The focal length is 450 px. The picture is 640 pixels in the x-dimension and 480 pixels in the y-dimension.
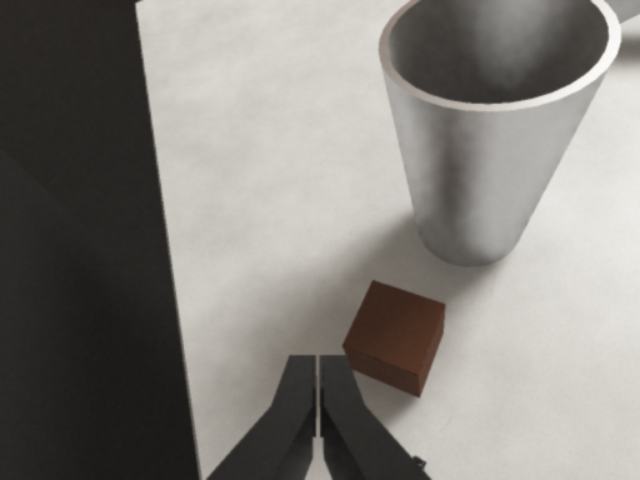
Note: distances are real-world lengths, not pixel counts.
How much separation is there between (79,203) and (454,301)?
4.103 feet

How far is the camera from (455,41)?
179 mm

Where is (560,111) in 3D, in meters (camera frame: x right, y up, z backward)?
(0.069, 0.037, -0.129)

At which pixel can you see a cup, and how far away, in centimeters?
(489, 146), 13.9 centimeters

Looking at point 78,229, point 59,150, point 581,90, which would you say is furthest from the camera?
point 59,150

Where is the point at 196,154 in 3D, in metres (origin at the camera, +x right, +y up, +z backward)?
(-0.082, 0.057, -0.302)

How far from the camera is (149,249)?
42.72 inches

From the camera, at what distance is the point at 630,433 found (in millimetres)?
168

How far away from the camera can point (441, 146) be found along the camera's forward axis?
0.147 m

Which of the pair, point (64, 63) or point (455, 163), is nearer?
point (455, 163)

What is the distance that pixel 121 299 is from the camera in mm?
683

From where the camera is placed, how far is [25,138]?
1.448 metres

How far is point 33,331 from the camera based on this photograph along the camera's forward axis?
1.520 ft

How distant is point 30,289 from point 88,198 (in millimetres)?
829

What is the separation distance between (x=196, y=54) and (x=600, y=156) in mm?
302

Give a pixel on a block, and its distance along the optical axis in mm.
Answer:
(395, 336), 173 mm

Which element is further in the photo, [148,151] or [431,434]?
[148,151]

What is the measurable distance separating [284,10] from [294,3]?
0.040 ft

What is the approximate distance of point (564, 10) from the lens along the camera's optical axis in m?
0.154
